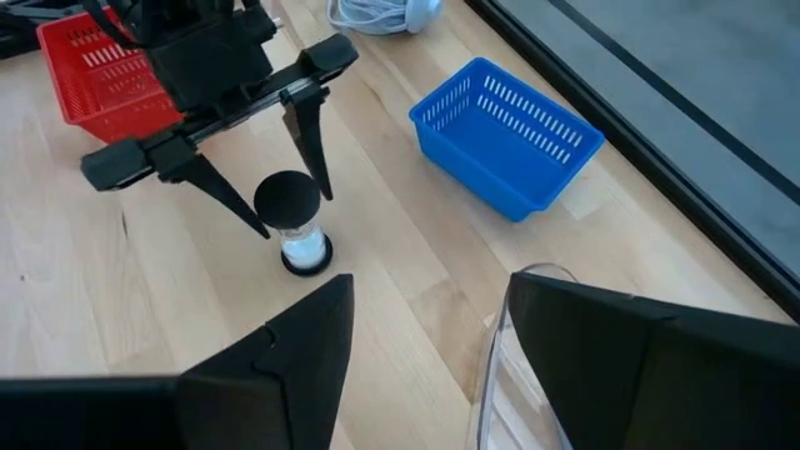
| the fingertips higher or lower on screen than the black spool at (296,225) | lower |
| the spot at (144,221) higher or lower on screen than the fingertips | higher |
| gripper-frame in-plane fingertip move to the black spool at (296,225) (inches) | left: 3.2; down: 1.7 |
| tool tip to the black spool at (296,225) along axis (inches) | 6.4 |
